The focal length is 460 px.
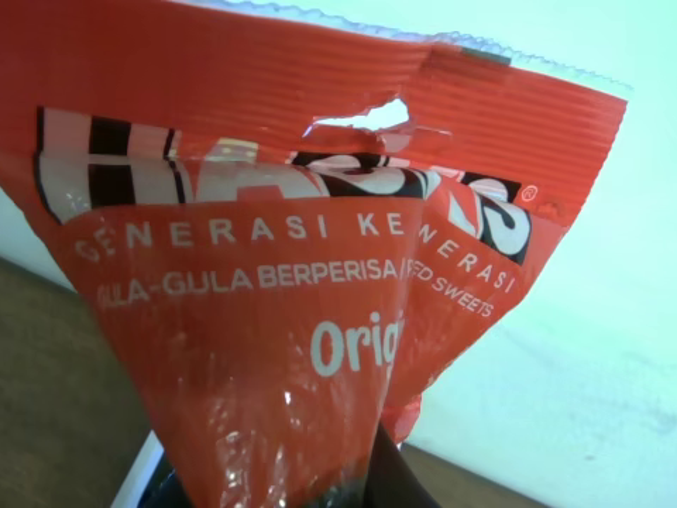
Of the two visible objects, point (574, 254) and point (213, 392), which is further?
point (574, 254)

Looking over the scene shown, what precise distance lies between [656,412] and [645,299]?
0.241ft

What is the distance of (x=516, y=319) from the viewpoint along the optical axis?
0.219 m

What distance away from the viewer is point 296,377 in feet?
0.199

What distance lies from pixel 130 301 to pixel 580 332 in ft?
0.690

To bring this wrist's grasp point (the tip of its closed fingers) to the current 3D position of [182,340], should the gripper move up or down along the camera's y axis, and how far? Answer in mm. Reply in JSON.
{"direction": "up", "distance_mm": 23}

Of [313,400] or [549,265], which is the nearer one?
[313,400]

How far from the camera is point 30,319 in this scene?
0.798ft

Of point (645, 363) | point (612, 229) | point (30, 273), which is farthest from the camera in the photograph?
point (30, 273)

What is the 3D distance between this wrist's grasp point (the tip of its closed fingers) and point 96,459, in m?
0.170

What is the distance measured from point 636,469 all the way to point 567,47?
231 mm

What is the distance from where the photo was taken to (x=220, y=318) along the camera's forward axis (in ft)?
0.196

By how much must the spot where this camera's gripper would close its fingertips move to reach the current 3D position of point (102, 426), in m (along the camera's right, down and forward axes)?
(-0.110, 0.054, 0.126)

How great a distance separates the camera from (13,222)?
0.815ft

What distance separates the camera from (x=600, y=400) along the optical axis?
9.42 inches

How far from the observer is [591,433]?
10.02 inches

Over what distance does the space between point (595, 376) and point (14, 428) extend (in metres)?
0.280

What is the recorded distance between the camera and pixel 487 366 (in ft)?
0.787

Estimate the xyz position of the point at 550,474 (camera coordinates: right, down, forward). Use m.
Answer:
(0.124, 0.130, 0.282)

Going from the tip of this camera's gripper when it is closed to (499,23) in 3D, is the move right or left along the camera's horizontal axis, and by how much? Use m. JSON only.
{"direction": "right", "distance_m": 0.061}

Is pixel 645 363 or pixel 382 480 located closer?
pixel 382 480

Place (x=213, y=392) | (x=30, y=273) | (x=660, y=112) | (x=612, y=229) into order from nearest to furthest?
(x=213, y=392) < (x=660, y=112) < (x=612, y=229) < (x=30, y=273)

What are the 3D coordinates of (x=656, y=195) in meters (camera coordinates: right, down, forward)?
(0.113, -0.021, 0.175)

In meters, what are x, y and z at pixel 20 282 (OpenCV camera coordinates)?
(-0.192, 0.018, 0.257)

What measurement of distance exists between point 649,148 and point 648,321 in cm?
8.0

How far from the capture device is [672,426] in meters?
0.240
